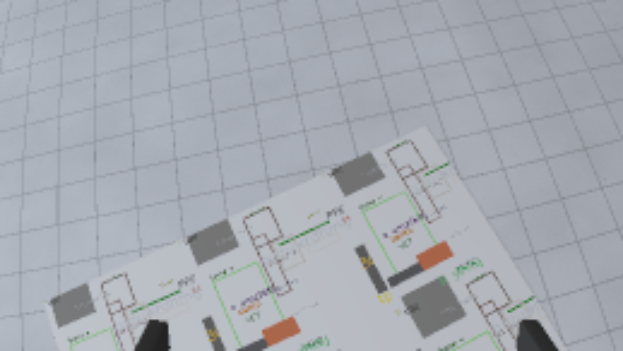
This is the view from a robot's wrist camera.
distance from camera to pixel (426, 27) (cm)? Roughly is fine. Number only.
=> 34
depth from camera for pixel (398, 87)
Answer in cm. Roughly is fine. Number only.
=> 32
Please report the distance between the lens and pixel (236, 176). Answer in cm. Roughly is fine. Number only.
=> 31
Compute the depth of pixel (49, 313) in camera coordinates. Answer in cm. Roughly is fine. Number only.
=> 28
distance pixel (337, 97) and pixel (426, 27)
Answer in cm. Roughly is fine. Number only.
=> 7
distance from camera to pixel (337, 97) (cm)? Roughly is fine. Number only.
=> 32
